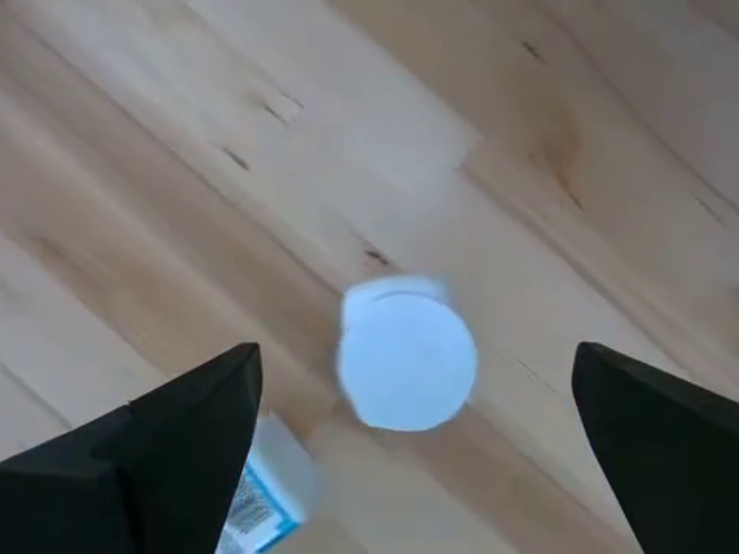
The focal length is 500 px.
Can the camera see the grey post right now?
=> no
